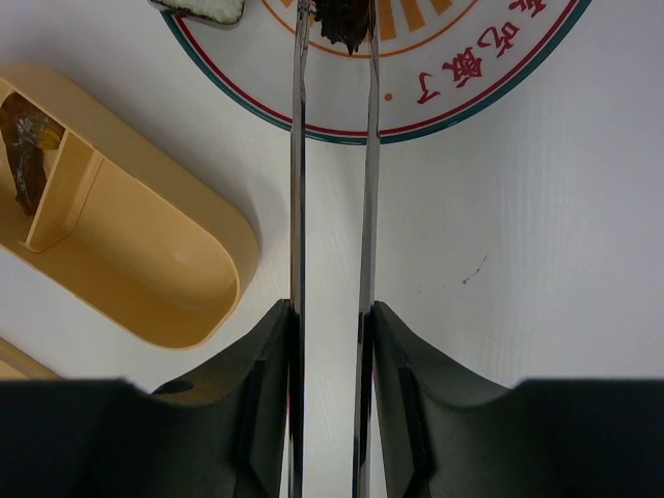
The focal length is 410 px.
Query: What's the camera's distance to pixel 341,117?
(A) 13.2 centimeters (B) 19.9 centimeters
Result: B
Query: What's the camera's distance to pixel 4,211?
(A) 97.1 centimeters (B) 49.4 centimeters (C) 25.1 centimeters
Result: C
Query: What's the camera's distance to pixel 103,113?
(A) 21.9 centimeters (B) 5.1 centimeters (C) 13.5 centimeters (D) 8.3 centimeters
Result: A
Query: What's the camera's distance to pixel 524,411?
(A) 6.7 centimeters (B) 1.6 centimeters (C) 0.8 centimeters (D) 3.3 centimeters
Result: D
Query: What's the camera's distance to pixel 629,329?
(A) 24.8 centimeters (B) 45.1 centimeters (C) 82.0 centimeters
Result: A
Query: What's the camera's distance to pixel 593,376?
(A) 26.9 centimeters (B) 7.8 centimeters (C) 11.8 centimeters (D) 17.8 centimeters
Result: A
